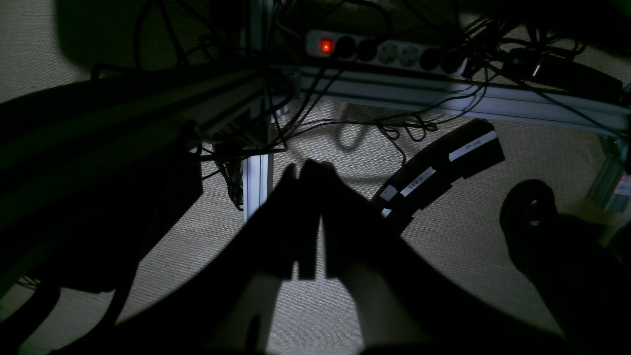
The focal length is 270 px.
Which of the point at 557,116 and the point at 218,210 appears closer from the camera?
the point at 557,116

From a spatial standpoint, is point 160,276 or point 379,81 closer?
point 379,81

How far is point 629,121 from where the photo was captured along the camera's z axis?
1.994 ft

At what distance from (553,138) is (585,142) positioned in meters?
0.082

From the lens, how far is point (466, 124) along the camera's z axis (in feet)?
2.339

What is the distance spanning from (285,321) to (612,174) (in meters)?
1.078

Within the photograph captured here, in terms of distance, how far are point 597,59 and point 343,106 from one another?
63.0 cm

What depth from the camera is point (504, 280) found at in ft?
2.986

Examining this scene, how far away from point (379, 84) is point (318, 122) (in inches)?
7.32

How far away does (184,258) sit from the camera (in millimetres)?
982

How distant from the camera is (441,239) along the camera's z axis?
2.800 ft

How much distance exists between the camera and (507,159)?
0.721 meters

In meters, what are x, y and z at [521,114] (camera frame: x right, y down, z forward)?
(0.487, -0.150, 0.636)

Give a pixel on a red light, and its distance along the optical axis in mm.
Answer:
[327, 45], 615 mm

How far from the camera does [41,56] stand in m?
0.748

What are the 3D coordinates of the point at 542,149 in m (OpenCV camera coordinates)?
(0.593, -0.074, 0.703)

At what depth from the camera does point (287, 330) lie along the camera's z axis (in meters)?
1.029
